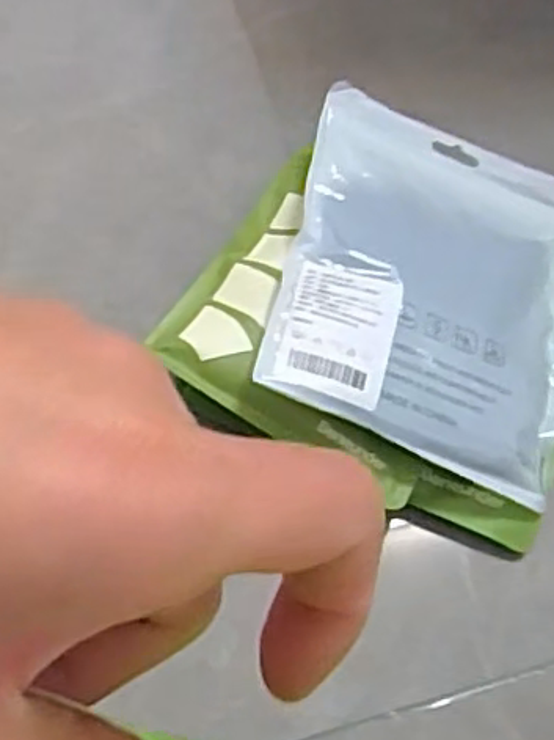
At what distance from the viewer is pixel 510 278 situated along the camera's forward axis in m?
0.50

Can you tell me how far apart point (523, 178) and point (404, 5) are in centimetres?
18.1

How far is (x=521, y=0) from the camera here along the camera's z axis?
0.66m

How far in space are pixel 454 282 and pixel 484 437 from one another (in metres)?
0.09

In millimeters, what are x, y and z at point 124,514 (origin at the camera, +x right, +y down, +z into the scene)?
(-19, 18, 113)

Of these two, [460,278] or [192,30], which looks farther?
[192,30]

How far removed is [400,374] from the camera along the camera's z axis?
0.43 meters

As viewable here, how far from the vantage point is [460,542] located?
0.45m

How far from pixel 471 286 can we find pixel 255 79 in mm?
217

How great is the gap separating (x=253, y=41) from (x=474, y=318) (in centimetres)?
26.1

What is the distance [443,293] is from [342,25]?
9.98 inches

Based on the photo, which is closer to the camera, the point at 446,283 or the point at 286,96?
the point at 446,283

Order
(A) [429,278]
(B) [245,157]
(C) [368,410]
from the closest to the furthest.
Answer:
1. (C) [368,410]
2. (A) [429,278]
3. (B) [245,157]

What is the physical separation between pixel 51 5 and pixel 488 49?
0.975 ft

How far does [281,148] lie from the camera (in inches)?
22.42

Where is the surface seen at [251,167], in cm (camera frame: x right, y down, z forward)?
(-1.6, -12.6, 57.2)

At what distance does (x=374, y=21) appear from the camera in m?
0.63

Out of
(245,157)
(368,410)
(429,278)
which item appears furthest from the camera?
(245,157)

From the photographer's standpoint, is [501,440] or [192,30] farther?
[192,30]

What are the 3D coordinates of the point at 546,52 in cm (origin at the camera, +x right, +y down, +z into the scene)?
(18.5, -21.7, 64.0)

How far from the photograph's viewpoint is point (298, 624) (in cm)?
15.1

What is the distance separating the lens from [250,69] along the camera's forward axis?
59.4 centimetres

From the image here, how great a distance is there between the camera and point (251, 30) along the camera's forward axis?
0.61m
